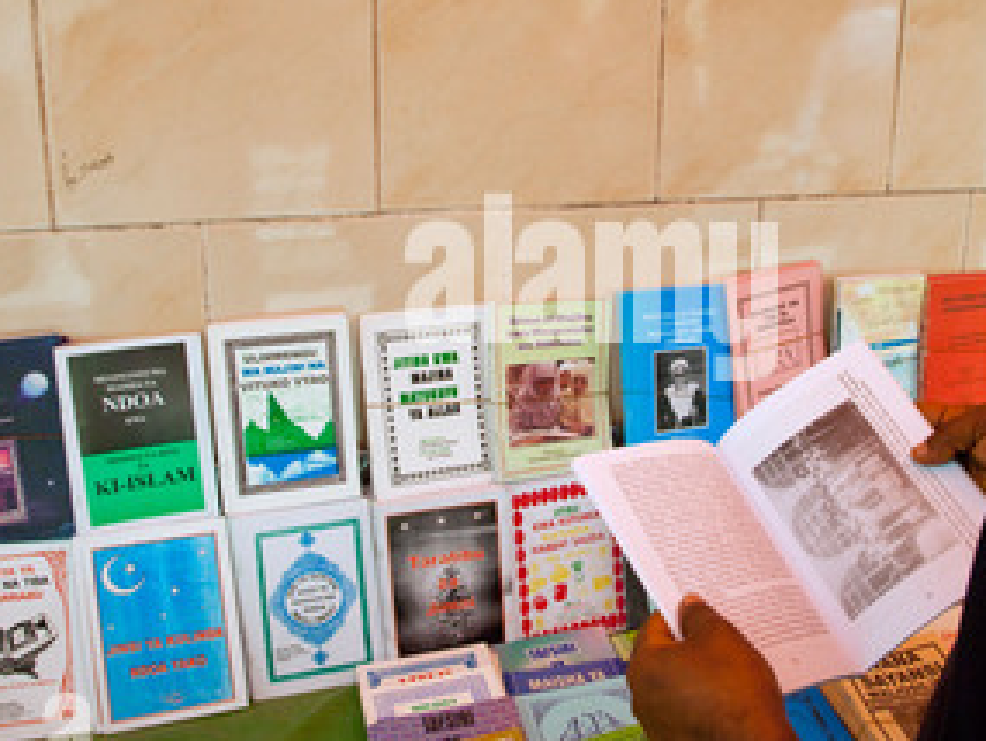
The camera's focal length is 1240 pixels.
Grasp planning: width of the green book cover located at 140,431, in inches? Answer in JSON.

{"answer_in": 6.4}

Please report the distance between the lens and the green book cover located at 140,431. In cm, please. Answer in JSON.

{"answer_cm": 120.7}

